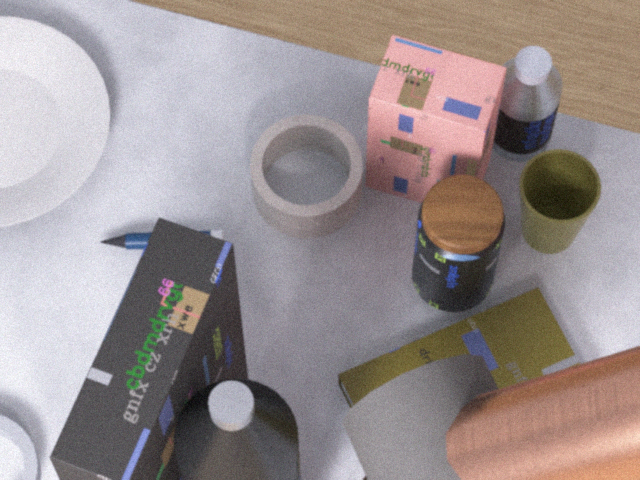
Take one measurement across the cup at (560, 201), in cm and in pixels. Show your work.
Physical span: about 6.5 cm
Opposite edges: (520, 201), (597, 201)
Span in the image = 597 - 520 = 77 px
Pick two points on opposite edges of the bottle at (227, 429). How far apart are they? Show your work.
Physical span: about 8.5 cm
Opposite edges: (175, 429), (297, 429)
Span in the image = 297 - 175 = 122 px
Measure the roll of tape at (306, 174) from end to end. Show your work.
Physical span: about 10.6 cm
Opposite edges: (306, 115), (306, 238)
Span in the image = 238 - 115 = 123 px
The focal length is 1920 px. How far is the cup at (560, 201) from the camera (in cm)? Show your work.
Distance = focal length * physical span / span in the image = 1920 * 6.5 / 77 = 162.1 cm
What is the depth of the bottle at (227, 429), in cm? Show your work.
Distance = focal length * physical span / span in the image = 1920 * 8.5 / 122 = 133.8 cm
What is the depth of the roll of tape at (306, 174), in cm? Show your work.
Distance = focal length * physical span / span in the image = 1920 * 10.6 / 123 = 165.5 cm
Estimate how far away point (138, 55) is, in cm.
173.3
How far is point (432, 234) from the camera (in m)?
1.513
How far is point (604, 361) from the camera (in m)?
1.125
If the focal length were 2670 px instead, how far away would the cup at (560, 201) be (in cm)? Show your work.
Distance = focal length * physical span / span in the image = 2670 * 6.5 / 77 = 225.4 cm
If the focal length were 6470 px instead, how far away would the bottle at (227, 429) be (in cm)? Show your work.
Distance = focal length * physical span / span in the image = 6470 * 8.5 / 122 = 450.8 cm
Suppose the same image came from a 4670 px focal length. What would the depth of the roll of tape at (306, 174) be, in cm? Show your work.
Distance = focal length * physical span / span in the image = 4670 * 10.6 / 123 = 402.5 cm
